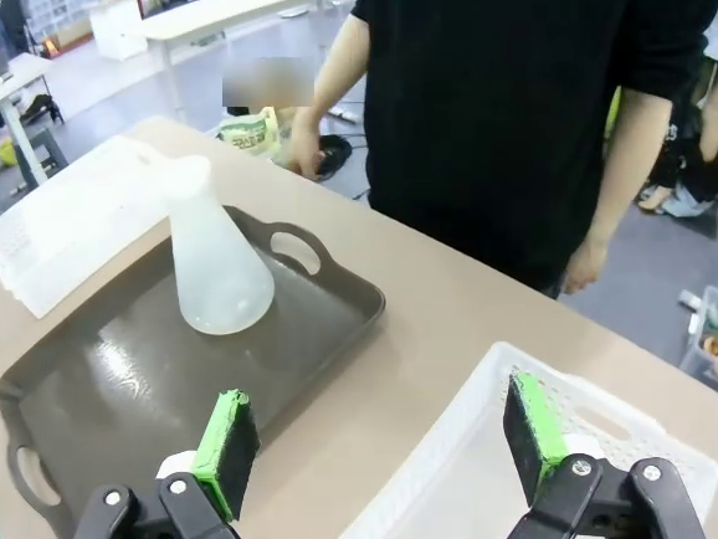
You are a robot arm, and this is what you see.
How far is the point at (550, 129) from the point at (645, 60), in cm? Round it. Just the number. 13
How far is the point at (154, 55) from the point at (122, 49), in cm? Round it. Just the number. 47
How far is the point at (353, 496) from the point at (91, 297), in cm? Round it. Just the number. 37
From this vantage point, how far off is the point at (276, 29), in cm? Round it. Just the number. 434
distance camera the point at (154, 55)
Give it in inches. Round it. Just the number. 165
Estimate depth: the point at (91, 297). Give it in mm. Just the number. 470
